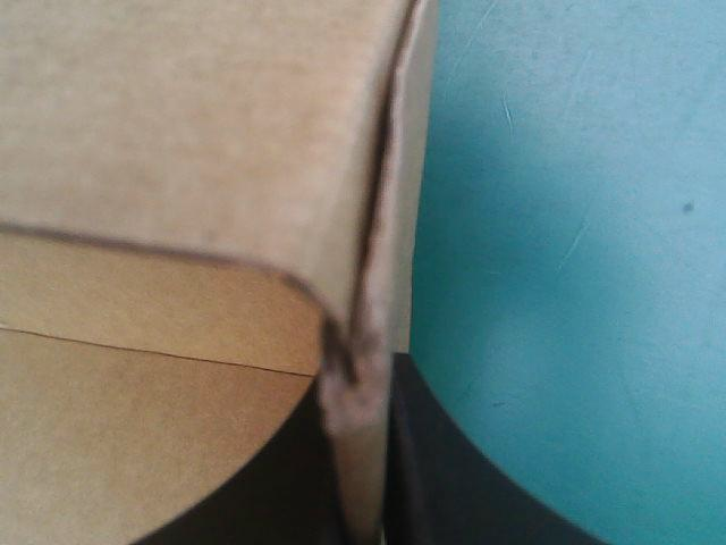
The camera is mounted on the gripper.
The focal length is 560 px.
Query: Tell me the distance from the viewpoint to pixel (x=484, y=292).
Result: ~23.8cm
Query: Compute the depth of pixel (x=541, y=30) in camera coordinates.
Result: ~22.2cm
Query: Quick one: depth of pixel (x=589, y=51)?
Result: ~21.7cm
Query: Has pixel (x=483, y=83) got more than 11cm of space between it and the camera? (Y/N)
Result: Y
